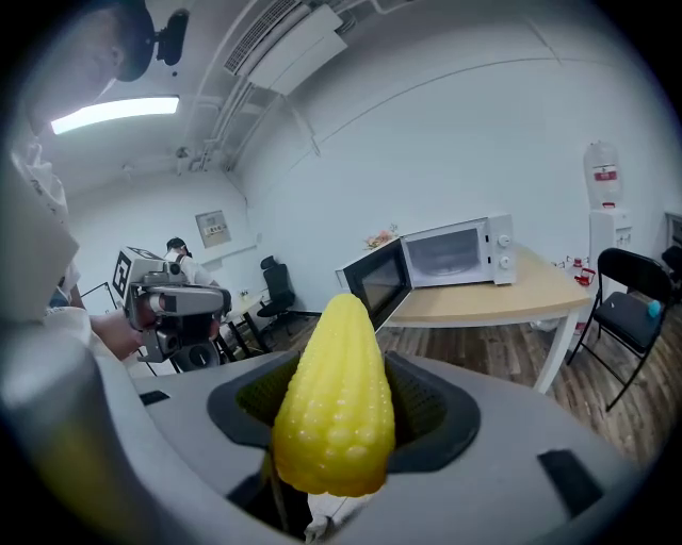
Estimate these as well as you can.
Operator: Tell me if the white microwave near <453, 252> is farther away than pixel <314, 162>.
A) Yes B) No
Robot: B)
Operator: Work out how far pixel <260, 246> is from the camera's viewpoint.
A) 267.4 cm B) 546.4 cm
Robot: A)
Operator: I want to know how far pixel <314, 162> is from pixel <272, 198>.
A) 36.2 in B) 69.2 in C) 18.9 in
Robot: A)
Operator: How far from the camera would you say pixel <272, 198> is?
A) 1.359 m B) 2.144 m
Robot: B)
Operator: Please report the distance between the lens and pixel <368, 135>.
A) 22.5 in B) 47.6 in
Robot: B)
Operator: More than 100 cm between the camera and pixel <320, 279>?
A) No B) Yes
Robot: B)
